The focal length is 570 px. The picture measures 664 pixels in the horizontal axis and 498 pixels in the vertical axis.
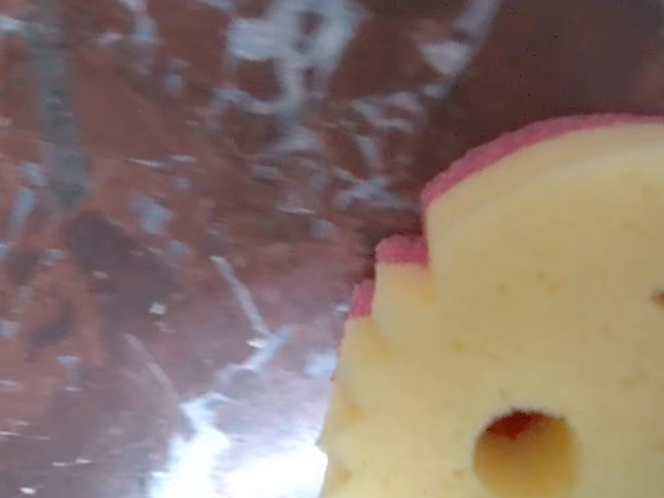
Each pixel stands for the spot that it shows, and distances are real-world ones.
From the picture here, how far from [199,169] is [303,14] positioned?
0.036 metres

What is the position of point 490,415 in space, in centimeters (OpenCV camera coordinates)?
(2.4, 2.4, 8.8)

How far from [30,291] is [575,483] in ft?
0.388

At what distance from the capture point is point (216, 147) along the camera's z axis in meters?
0.118

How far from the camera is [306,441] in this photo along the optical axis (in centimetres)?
13.4

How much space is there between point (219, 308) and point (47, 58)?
2.39 inches

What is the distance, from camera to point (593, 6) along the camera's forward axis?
0.103m

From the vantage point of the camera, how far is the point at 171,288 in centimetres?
12.8

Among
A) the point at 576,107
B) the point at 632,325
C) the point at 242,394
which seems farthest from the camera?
the point at 242,394

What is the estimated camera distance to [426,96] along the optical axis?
0.363 ft

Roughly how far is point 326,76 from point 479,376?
6.0 cm

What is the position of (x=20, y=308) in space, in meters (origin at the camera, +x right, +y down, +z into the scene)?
(-0.073, 0.013, 0.134)

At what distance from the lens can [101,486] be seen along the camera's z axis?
0.144 m

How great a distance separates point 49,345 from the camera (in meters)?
0.136

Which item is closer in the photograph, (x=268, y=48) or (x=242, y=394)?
(x=268, y=48)

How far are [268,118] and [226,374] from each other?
5.5 centimetres

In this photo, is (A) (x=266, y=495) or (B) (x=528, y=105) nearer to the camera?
(B) (x=528, y=105)

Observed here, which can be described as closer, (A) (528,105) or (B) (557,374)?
(B) (557,374)

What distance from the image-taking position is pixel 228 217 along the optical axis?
122 mm

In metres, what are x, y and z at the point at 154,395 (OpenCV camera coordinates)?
(-0.042, 0.032, 0.136)

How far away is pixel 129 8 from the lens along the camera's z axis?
113mm

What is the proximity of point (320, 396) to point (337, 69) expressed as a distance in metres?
0.067

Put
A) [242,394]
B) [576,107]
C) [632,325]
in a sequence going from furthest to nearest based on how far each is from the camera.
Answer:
1. [242,394]
2. [576,107]
3. [632,325]
